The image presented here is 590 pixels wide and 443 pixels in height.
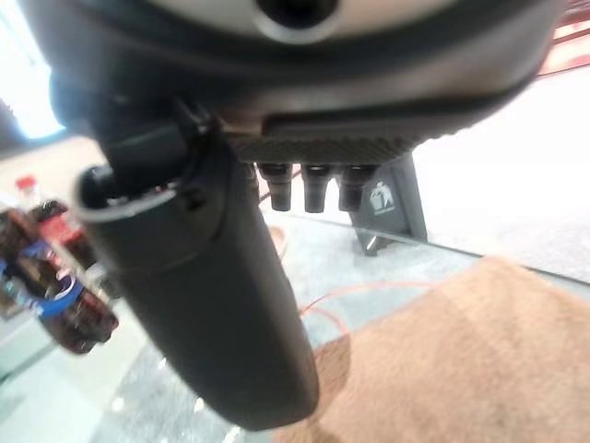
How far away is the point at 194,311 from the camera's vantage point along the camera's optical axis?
0.231ft

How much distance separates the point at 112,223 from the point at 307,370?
0.305ft

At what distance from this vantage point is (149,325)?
0.071m

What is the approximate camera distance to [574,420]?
0.132m

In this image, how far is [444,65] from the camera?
49 millimetres

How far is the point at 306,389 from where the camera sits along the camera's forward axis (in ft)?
0.374

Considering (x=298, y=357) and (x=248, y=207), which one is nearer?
(x=248, y=207)

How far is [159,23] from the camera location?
0.044m

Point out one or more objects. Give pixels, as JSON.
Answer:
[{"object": "brown cloth", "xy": [478, 359]}]

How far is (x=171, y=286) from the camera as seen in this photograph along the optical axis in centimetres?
6.5

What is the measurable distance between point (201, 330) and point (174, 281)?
0.018 m

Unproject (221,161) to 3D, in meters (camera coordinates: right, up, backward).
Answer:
(-0.016, 0.015, -0.062)

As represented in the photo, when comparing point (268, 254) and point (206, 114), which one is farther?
point (268, 254)

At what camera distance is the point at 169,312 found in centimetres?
6.8

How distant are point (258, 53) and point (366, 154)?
1.50 inches

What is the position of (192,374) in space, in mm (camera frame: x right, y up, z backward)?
(-29, -42, -80)

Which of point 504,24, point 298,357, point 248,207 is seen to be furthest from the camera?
point 298,357
